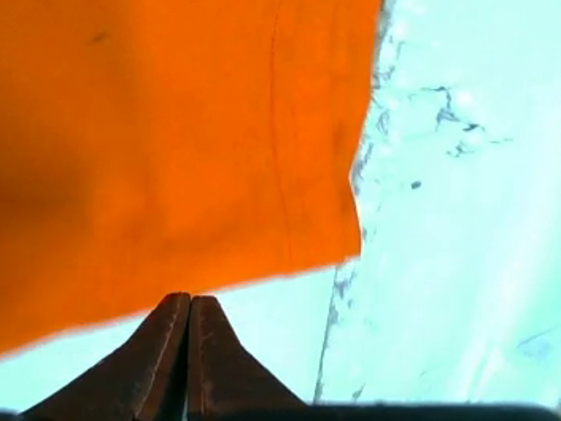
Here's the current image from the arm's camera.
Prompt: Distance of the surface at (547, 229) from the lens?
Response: 13.3 inches

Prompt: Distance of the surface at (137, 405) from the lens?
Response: 3.1 inches

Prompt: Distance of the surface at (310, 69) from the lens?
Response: 7.8 inches

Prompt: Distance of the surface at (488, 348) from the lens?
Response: 14.3 inches

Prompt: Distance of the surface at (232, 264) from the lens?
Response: 8.2 inches

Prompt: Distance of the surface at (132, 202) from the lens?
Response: 7.0 inches

